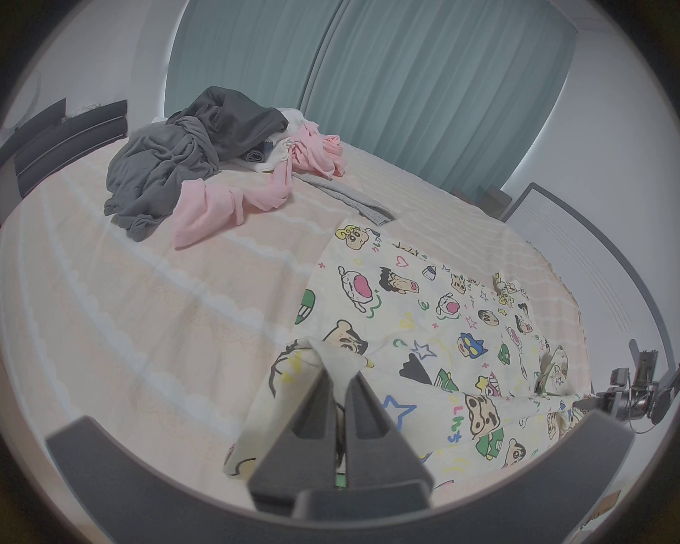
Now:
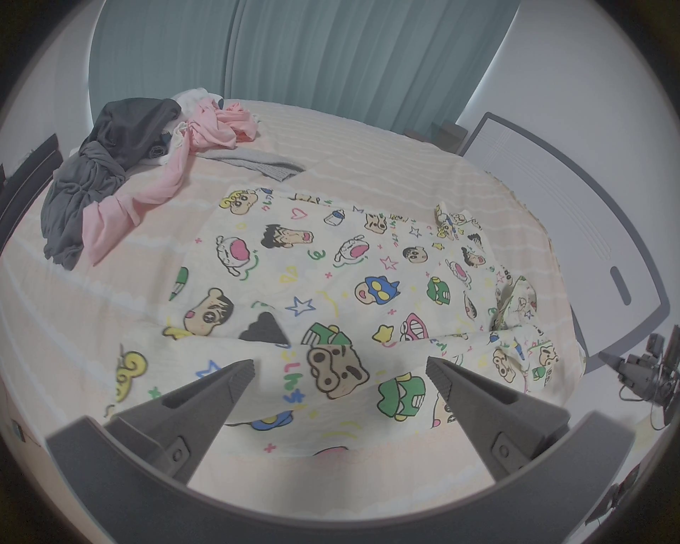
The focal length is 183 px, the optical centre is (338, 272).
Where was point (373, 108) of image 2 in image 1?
[429, 164]
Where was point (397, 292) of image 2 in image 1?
[485, 349]
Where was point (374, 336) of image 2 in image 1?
[476, 384]
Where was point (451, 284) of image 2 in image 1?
[510, 347]
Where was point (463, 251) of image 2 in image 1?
[516, 318]
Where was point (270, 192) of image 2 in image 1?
[378, 235]
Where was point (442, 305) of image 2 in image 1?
[505, 364]
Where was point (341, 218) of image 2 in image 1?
[434, 274]
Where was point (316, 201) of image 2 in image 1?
[415, 253]
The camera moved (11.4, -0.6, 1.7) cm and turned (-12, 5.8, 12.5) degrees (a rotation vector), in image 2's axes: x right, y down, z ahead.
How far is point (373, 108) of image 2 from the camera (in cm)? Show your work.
Same point in image 1: (429, 164)
Lens distortion: too large to triangulate
Depth by eye ≈ 103.7 cm
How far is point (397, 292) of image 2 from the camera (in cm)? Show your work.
Same point in image 1: (485, 349)
Lens distortion: too large to triangulate
Depth by eye ≈ 20.1 cm
